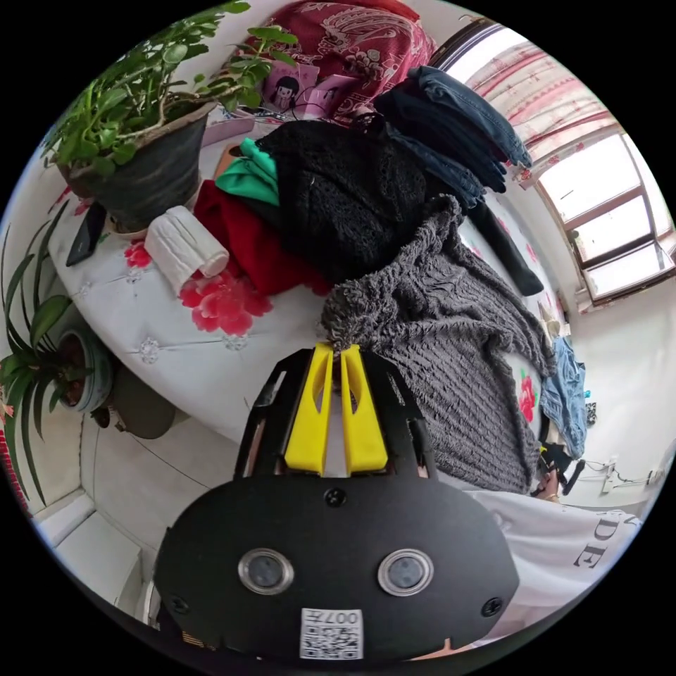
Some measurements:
Q1. Please determine whether point x=305, y=196 is closer to the camera than point x=298, y=470.
A1. no

Q2. Please determine whether point x=273, y=330 is closer to the camera than point x=458, y=190.
A2. yes

Q3. Please determine whether point x=455, y=186 is closer to the camera than point x=422, y=482.
A3. no

Q4. Is point x=227, y=361 nearer than 30 centimetres to the camera or not?
A4. yes

Q5. Point x=458, y=190 is how far from point x=298, y=470? (in cm) A rough figure will do.
A5. 60 centimetres or so.

Q6. Give an estimate of the distance between point x=455, y=186 and point x=422, y=482. (in cm) A rough figure will do.
A6. ~58 centimetres

Q7. I want to know how far point x=273, y=330 is from point x=305, y=196. (in cm) A rough figure will do.
A7. They're about 15 centimetres apart.

